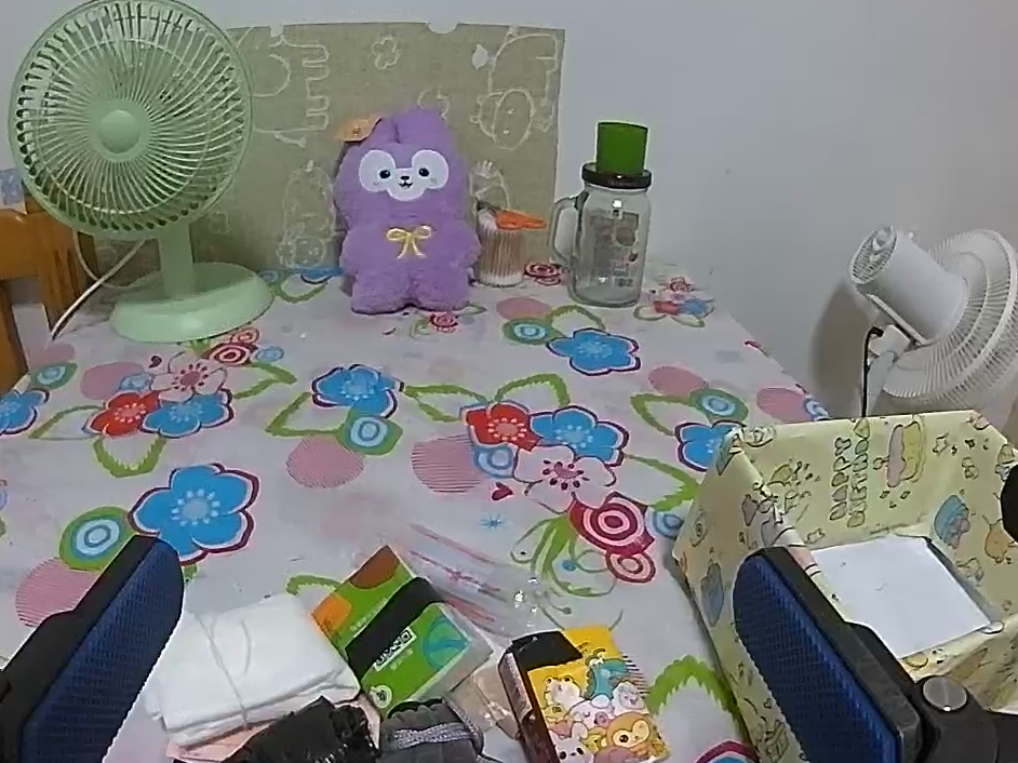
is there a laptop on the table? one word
No
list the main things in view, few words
Fans, plush toy, glass jar, cotton swabs, small packs, patterned box
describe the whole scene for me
A table with a floral cloth sits against a pale wall, with a fan, a plush toy and a glass mug jar toward the back. Small packs and folded or bundled items lie at the front between two blue-padded gripper fingers. An open patterned box is on the right, with another fan behind it.
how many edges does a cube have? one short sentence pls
A cube has 12 edges.
